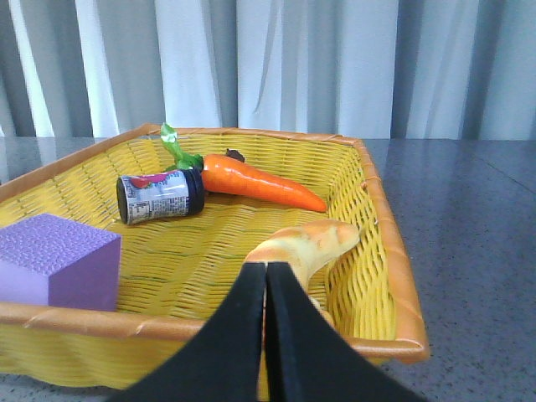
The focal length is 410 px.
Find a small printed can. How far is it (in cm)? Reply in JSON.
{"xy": [173, 193], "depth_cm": 40.1}
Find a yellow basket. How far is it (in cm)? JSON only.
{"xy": [181, 263], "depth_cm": 34.6}
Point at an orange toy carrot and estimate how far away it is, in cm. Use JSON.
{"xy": [226, 175], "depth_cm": 43.4}
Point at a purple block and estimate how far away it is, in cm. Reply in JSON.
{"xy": [59, 261], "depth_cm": 22.9}
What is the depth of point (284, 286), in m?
0.10
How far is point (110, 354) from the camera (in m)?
0.19
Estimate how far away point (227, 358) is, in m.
0.07
